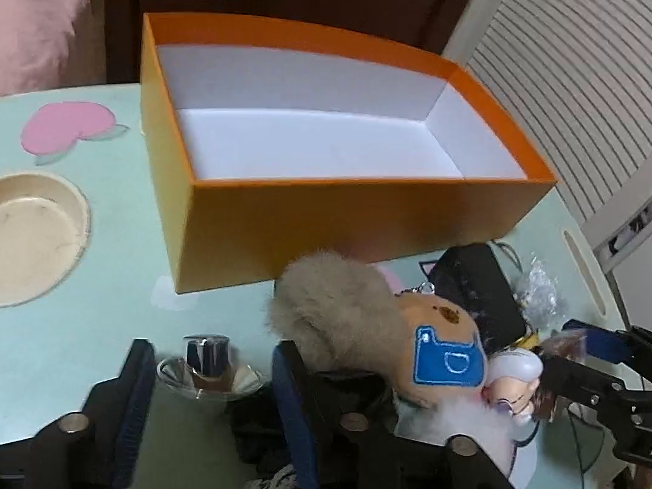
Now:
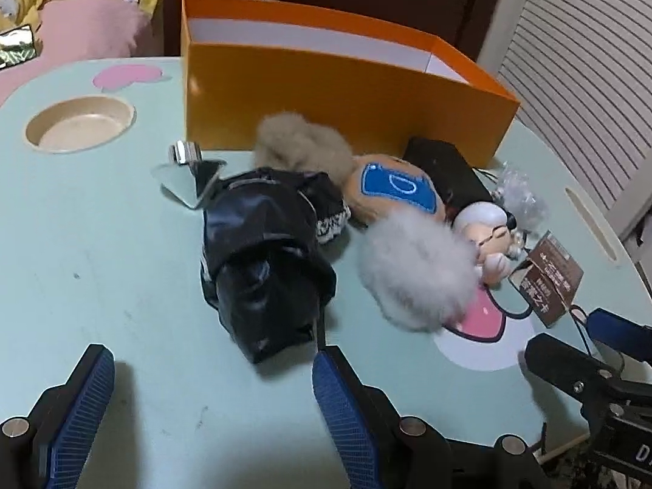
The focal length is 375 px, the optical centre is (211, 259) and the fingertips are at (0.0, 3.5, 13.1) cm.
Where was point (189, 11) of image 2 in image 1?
[157, 35]
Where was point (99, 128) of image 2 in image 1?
[42, 229]
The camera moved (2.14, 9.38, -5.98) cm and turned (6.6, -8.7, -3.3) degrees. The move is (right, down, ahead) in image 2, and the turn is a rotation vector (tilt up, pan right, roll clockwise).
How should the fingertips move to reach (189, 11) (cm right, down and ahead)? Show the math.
In image 1: (157, 35)
Lens distortion: too large to triangulate
Depth by eye ≈ 24.1 cm
Right of the camera ≈ -1.7 cm
Down from the camera ≈ -18.9 cm
From the fingertips = (right, down, depth) - fingertips = (-1.7, -18.9, 24.1) - (0.0, 3.5, 13.1) = (-1.7, -22.4, 11.0) cm
Between the fingers? no
